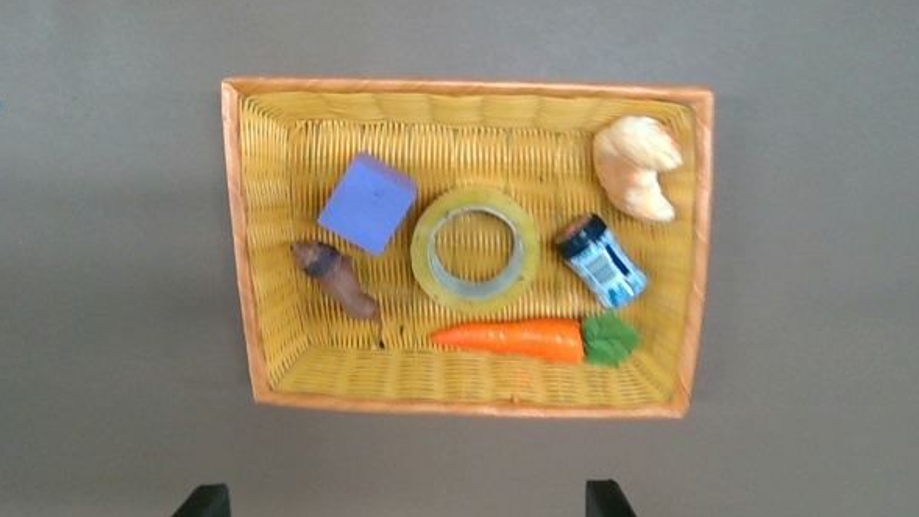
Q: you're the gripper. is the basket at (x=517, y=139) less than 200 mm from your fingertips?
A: no
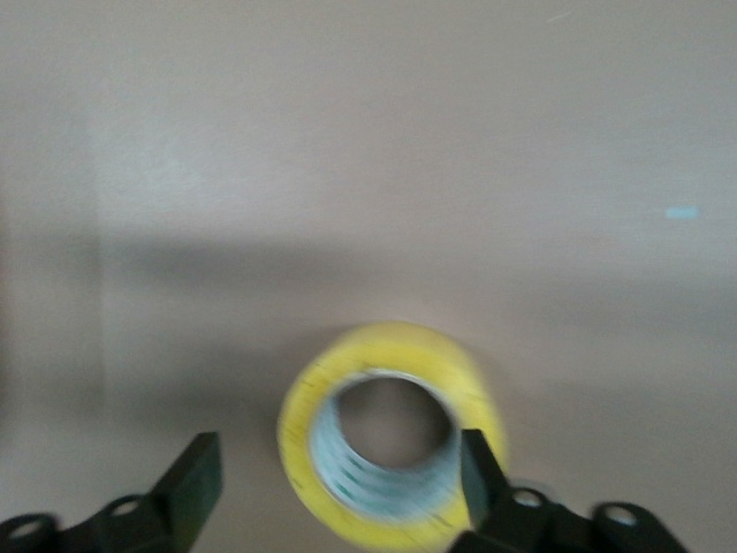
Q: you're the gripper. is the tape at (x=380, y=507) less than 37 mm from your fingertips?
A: no
